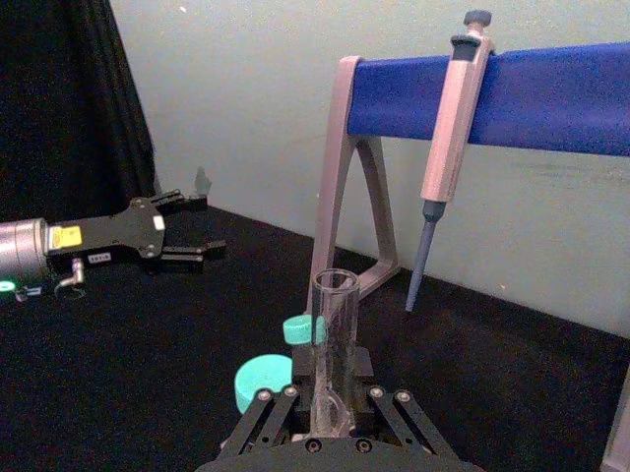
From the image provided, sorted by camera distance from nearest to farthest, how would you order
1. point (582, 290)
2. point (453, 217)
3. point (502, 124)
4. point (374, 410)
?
point (374, 410)
point (502, 124)
point (582, 290)
point (453, 217)

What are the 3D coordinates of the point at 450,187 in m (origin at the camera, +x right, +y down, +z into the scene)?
(0.105, -0.038, 0.296)

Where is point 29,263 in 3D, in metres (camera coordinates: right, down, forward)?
(-0.233, 0.022, 0.316)

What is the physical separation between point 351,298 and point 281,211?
0.566m

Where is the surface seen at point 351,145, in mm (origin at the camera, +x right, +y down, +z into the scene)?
(39, -91, 388)

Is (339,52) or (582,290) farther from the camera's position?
(339,52)

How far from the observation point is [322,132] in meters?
0.564

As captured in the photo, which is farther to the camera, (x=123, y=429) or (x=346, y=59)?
(x=346, y=59)

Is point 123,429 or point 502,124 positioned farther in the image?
point 123,429

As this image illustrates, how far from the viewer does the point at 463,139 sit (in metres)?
0.287

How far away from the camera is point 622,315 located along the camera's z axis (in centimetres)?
38.1

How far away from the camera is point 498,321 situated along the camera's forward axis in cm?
41.7

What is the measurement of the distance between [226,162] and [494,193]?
0.497 meters

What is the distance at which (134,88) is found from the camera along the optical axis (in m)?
0.867

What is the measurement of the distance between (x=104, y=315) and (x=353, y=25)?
1.528 ft

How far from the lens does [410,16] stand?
42.0 centimetres

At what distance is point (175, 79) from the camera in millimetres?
758

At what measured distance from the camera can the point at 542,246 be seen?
16.07 inches

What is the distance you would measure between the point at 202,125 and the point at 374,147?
45.5 cm

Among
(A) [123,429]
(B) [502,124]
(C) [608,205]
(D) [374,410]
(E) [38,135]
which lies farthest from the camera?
(E) [38,135]

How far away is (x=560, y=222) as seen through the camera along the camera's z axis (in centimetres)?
38.9

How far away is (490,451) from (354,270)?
290 mm

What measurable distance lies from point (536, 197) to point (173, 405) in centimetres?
40.3
